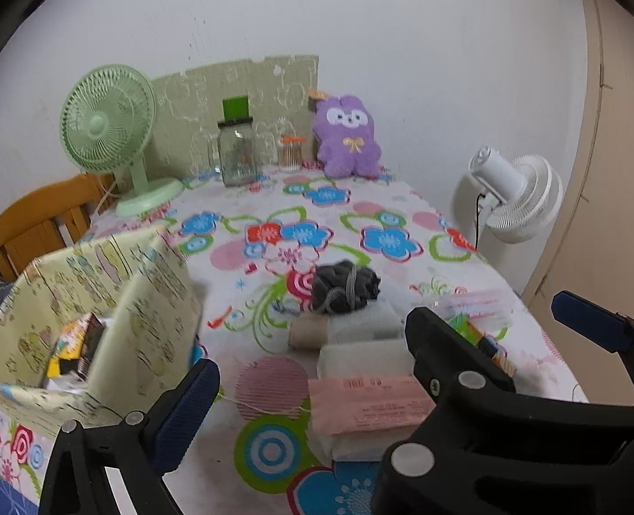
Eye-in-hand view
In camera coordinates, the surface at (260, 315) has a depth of 24.4 centimeters.
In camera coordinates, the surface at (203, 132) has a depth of 57.8 centimeters.
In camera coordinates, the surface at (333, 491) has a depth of 11.8 centimeters.
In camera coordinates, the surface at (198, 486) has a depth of 11.5 centimeters.
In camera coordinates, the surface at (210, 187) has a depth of 54.8 centimeters.
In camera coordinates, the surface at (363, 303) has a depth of 22.6 centimeters.
